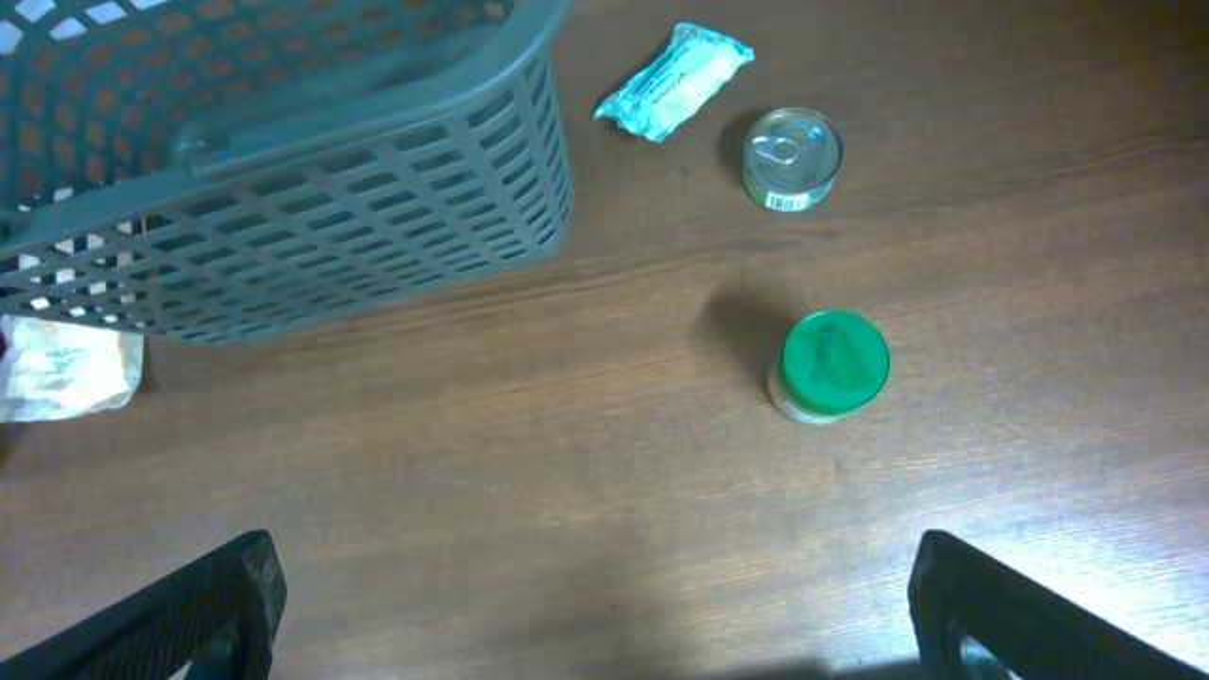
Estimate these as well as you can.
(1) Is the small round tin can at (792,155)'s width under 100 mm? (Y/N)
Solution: Y
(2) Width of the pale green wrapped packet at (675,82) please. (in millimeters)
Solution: Just about 55 mm.
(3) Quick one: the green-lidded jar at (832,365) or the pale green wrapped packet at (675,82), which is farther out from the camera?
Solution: Farther: the pale green wrapped packet
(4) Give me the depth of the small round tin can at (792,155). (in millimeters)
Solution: It's 478 mm away.
